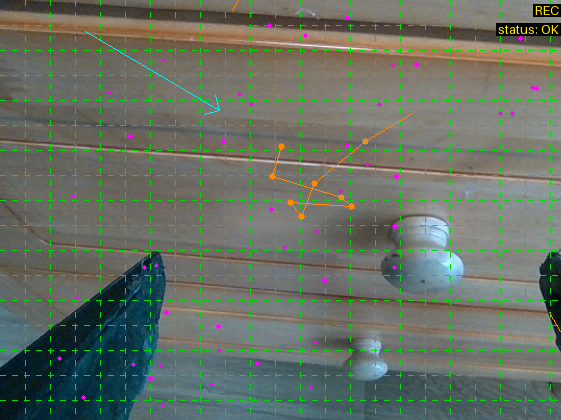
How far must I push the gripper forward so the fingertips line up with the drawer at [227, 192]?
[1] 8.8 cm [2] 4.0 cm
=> 2
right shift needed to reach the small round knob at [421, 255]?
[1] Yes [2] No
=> 1
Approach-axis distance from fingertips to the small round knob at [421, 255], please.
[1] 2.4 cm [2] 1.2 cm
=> 1
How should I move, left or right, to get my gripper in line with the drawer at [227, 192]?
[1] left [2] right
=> 1
